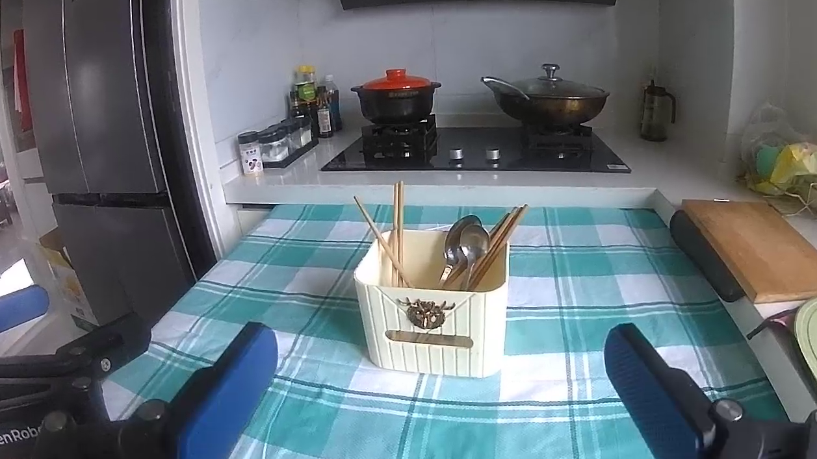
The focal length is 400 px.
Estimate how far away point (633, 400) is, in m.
0.10
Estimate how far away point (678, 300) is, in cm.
52.0
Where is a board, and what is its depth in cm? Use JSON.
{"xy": [762, 248], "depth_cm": 47.9}
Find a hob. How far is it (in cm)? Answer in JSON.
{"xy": [479, 150], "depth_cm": 105.8}
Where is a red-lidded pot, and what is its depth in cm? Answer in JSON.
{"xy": [394, 99], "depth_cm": 102.8}
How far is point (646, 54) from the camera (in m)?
1.18
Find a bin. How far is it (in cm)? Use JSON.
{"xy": [430, 316], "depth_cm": 39.9}
